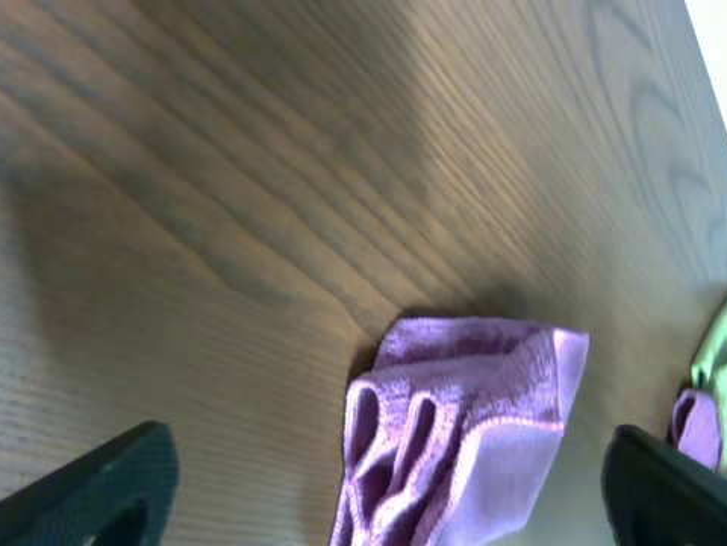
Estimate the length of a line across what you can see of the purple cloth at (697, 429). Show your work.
Physical span ≈ 5.1 cm
Edge pixels: (671, 429), (720, 429)
Span in pixels = 720 − 671 = 49 px
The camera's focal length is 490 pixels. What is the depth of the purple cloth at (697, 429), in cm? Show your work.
Distance from the camera = focal length × physical span ÷ span in pixels = 490 × 5.1 ÷ 49 = 51.0 cm
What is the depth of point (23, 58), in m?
0.129
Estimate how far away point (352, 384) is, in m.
0.214
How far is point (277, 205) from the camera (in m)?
0.184
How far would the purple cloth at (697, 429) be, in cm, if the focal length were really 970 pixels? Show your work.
Distance from the camera = focal length × physical span ÷ span in pixels = 970 × 5.1 ÷ 49 = 101.0 cm
